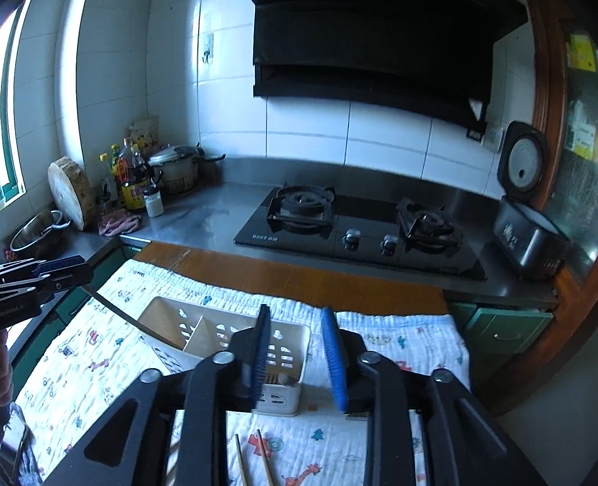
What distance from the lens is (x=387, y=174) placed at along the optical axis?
90.2cm

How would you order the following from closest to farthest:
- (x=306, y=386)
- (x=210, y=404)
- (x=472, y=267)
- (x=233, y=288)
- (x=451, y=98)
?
(x=210, y=404), (x=306, y=386), (x=233, y=288), (x=472, y=267), (x=451, y=98)

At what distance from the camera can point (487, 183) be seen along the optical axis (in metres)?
0.820

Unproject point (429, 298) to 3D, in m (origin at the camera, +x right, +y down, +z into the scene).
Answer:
(0.292, 0.121, 0.481)

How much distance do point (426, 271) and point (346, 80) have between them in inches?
26.85

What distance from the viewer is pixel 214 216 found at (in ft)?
2.557

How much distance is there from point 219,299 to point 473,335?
694 mm

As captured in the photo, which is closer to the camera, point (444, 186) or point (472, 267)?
point (472, 267)

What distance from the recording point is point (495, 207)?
0.840m

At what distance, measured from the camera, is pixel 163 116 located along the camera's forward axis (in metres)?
0.948

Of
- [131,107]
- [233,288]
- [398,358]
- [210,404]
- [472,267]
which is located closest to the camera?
[210,404]

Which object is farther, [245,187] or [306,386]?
[245,187]

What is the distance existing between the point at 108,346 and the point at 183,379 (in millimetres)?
422

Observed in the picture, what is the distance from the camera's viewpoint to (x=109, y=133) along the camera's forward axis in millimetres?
748

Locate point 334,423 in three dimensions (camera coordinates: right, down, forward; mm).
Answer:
(49, 243, 262)

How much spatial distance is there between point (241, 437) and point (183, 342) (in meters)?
0.157

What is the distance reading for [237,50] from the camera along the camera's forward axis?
748mm

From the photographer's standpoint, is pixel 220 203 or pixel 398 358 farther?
pixel 220 203

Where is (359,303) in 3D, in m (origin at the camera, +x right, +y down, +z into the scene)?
(0.122, 0.120, 0.468)

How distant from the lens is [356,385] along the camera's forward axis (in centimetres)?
7.1

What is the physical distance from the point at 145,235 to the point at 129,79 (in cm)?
80.6

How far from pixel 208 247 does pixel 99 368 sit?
422 mm

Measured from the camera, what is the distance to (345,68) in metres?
0.692
